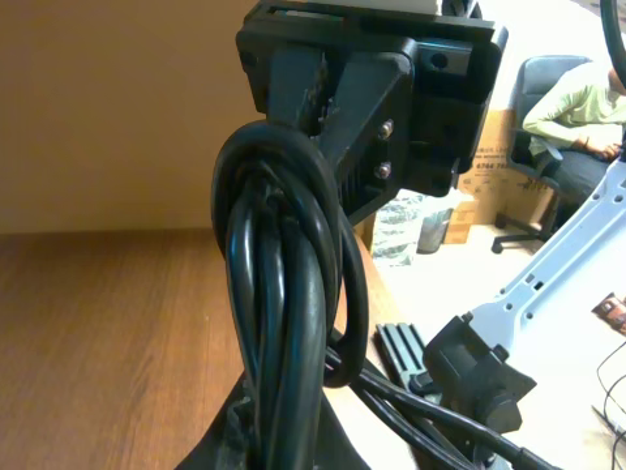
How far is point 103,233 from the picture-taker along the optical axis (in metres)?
0.848

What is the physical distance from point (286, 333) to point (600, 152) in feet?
8.381

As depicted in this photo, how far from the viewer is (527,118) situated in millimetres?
2277

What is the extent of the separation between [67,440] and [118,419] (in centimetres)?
5.5

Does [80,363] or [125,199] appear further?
[125,199]

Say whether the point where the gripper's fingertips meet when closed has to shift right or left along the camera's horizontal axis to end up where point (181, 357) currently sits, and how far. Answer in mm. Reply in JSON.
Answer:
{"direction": "left", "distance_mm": 174}

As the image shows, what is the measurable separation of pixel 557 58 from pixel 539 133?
429mm

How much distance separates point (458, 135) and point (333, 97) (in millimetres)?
57

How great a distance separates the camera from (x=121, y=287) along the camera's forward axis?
696 mm

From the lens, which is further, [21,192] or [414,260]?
[414,260]

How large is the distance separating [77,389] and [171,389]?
0.117 meters

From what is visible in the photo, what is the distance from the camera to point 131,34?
27.74 inches

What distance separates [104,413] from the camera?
0.484 meters

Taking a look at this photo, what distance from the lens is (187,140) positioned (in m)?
0.803

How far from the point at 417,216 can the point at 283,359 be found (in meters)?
2.193

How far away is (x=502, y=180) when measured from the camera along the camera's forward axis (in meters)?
2.642

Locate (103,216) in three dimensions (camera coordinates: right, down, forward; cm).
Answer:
(-43.3, -3.9, 84.9)

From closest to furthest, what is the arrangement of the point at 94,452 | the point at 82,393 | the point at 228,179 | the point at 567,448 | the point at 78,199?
the point at 228,179 → the point at 94,452 → the point at 82,393 → the point at 78,199 → the point at 567,448

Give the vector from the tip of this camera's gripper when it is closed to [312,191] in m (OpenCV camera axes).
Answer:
(0.006, -0.043, -0.011)

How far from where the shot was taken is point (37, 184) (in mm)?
800

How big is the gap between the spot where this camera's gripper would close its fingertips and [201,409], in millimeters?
461

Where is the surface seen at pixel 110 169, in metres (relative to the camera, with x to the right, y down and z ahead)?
(-0.399, -0.129, 0.807)

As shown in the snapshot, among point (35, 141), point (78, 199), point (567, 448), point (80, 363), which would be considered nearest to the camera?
point (80, 363)

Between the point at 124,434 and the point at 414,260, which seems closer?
the point at 124,434

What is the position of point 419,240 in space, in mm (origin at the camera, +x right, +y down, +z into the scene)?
(588, 33, 2405)

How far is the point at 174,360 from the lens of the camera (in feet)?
1.856

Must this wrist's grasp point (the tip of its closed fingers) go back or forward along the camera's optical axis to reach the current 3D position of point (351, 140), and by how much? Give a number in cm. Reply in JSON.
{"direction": "forward", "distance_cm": 4.1}
